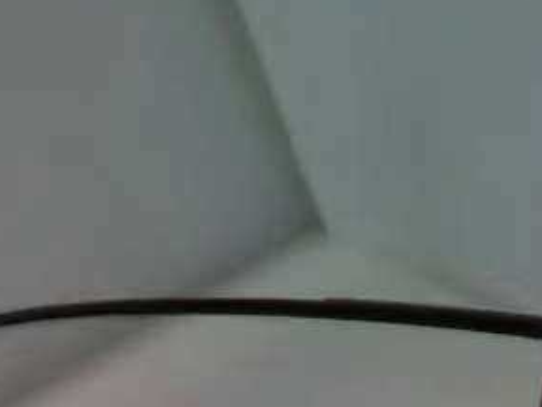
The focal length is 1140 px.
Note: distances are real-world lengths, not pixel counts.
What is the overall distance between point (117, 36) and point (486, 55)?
0.992ft

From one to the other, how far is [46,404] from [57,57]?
0.235 metres

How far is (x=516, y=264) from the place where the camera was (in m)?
0.680

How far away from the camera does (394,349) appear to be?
71.0 centimetres

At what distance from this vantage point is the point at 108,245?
0.825m

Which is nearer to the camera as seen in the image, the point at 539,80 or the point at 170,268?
the point at 539,80

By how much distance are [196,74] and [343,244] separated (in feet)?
0.552

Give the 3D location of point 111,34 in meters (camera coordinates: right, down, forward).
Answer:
(-0.111, -0.117, 0.790)

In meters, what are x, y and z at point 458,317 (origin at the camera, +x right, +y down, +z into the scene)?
(0.117, 0.071, 0.715)

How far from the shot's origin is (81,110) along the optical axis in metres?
0.792

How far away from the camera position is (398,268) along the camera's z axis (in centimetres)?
79.6

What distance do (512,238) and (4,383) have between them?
0.368m

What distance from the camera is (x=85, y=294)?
82.6 cm

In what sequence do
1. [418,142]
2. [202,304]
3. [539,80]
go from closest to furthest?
[539,80]
[418,142]
[202,304]

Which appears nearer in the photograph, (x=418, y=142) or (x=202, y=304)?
(x=418, y=142)

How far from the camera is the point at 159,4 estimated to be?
801mm

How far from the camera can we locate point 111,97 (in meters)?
0.801
